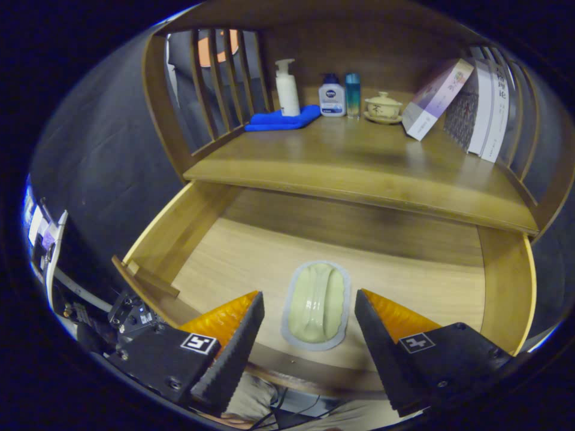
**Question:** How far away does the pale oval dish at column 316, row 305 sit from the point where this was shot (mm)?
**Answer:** 208

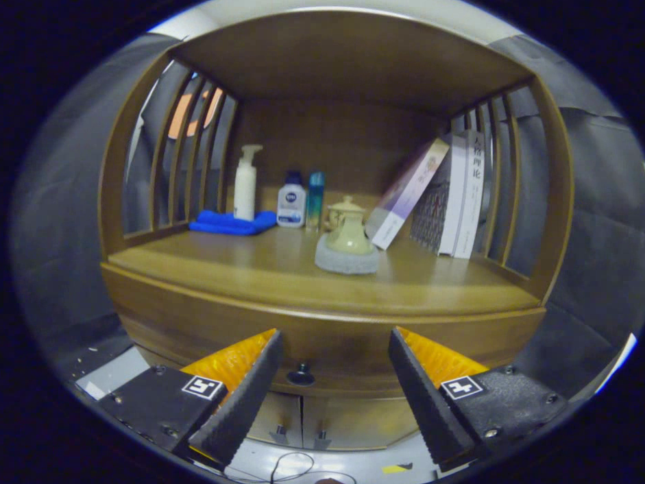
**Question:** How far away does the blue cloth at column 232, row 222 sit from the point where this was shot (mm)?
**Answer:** 374

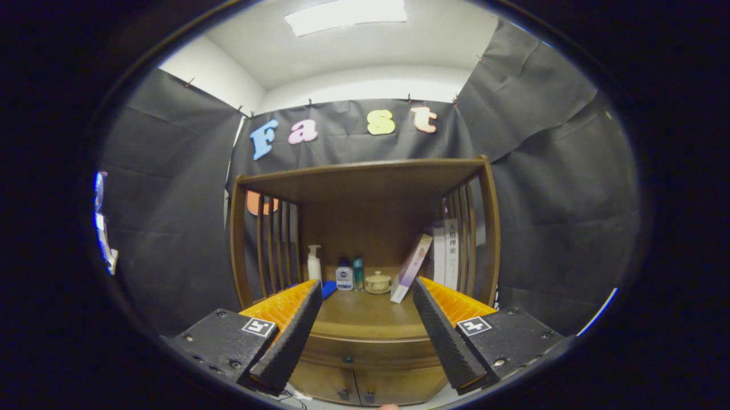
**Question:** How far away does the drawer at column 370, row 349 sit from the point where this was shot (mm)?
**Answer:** 266

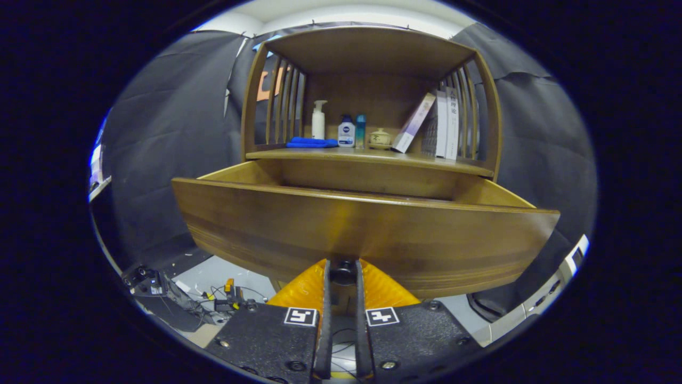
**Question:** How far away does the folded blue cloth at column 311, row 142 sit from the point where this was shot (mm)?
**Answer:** 502

